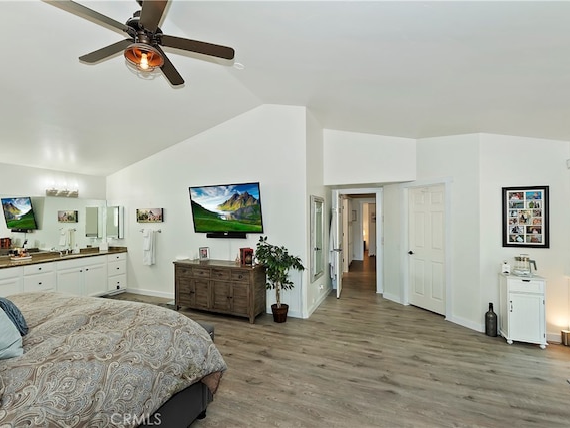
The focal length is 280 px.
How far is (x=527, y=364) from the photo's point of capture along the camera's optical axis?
304cm

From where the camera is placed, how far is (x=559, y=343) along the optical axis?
3.56 m

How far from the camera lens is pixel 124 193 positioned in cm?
561

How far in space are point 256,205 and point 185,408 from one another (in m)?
2.96

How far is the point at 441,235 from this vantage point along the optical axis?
4.53m

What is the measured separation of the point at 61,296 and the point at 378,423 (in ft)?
9.19

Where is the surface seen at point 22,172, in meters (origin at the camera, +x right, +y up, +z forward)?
(-4.36, 0.68, 4.46)

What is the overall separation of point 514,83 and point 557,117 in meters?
0.99

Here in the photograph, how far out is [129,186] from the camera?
557 centimetres

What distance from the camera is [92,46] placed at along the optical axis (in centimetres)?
257

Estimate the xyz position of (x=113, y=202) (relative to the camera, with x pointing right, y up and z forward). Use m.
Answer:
(-3.60, 0.23, 5.72)

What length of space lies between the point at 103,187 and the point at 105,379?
548cm

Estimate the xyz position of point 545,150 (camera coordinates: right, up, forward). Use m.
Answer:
(3.30, 0.80, 3.75)

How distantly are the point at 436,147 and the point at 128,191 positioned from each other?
18.6ft

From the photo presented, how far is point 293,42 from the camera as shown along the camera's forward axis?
249 centimetres

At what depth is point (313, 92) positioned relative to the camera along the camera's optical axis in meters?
3.59

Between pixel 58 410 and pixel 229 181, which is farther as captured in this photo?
pixel 229 181

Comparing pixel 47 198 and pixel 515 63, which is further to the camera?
pixel 47 198

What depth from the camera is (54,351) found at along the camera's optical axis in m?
1.43

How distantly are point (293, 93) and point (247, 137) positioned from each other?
1.16 m

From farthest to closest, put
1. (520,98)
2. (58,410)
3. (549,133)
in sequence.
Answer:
(549,133) > (520,98) > (58,410)

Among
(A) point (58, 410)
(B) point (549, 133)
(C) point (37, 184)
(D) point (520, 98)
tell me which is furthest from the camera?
(C) point (37, 184)
